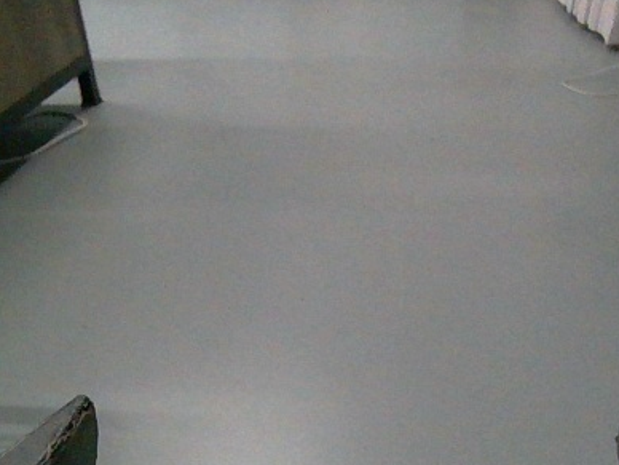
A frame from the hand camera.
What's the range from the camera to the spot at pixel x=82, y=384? 86.9 centimeters
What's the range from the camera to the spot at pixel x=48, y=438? 8.3 centimeters
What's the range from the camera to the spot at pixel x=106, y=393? 85.2 centimeters
